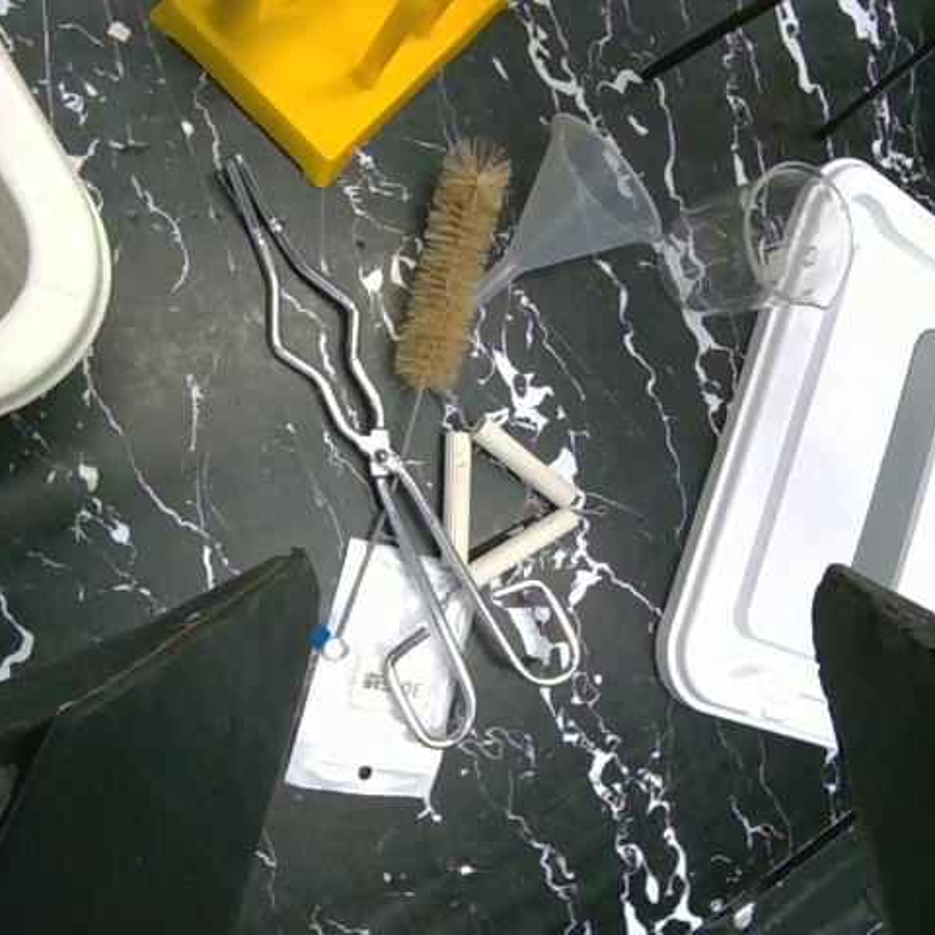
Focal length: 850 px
How far into the scene is the tan brush at (468, 199), counting from the camera? Round it. 0.32 meters
Would a 0.05 meters slot accommodate the tan brush at (468, 199) widthwise? Answer yes or no. Yes
